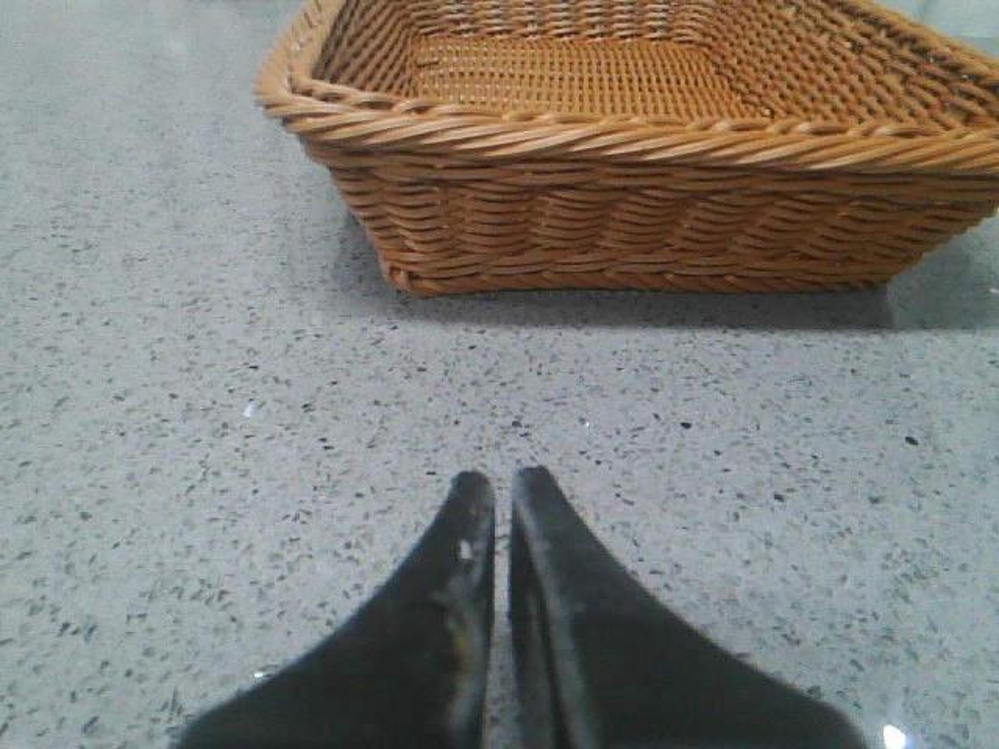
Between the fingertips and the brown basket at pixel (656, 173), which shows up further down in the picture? The fingertips
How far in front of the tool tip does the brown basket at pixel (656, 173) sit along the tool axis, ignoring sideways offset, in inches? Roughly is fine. Approximately 4 in
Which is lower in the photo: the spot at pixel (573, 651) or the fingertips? The spot at pixel (573, 651)
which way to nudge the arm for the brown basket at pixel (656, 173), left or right Right
